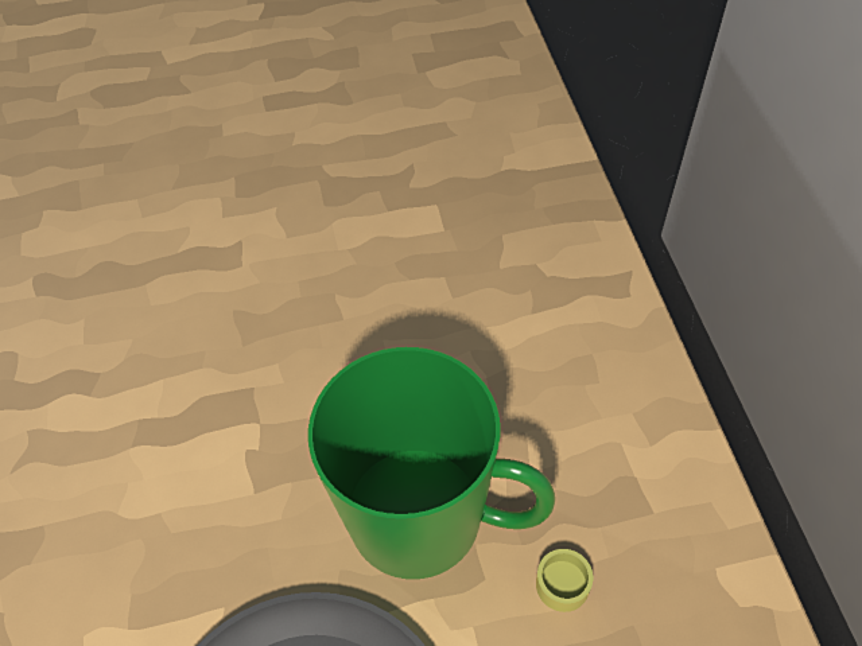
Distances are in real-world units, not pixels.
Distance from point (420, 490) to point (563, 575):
9.6 cm
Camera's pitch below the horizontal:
55°
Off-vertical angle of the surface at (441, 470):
90°
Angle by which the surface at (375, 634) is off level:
33°
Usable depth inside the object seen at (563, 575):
1.3 cm
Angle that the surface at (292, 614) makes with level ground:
38°
